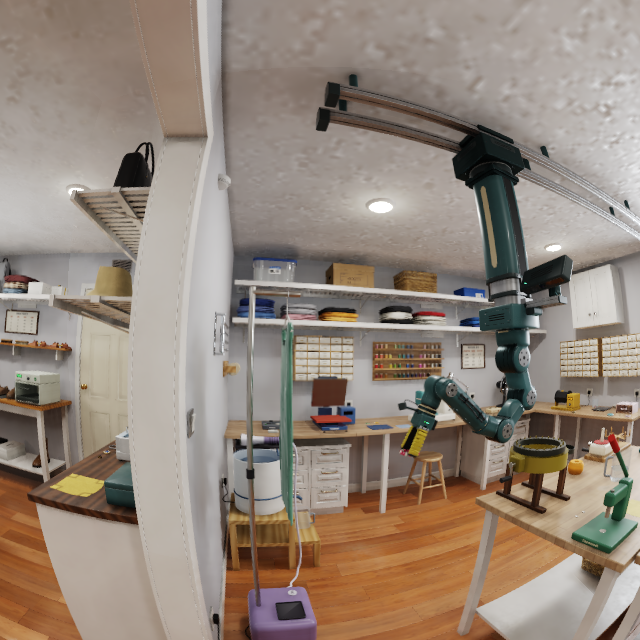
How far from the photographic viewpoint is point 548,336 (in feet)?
11.148

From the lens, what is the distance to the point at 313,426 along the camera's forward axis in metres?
2.709

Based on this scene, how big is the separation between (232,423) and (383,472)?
4.545ft

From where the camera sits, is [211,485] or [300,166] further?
[300,166]

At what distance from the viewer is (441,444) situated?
129.23 inches

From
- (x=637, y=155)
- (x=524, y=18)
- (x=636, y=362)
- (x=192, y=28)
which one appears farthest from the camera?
(x=636, y=362)

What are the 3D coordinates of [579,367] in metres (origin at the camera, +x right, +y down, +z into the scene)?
(2.892, 0.529, 2.752)

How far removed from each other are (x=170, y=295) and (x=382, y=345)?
104.45 inches

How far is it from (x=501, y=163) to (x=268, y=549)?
2619 mm

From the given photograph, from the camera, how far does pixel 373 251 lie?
2.902m

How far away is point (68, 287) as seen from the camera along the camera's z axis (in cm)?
260.6

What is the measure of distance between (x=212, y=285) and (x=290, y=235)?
3.919 ft

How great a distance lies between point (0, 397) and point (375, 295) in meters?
3.853

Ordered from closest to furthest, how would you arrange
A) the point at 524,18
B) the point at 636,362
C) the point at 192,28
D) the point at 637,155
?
the point at 192,28, the point at 524,18, the point at 637,155, the point at 636,362

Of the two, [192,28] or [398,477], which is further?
[398,477]

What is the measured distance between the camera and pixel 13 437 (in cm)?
222.6

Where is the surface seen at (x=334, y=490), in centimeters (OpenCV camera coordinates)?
(12.1, 142.8, 244.1)

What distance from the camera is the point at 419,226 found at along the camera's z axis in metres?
2.291

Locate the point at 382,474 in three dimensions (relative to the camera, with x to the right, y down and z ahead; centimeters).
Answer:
(53.9, 133.1, 252.6)

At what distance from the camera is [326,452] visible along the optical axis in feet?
8.204

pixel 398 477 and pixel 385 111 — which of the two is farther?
pixel 398 477

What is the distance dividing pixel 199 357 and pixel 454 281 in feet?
10.500

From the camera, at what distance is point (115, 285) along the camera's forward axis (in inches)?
36.63
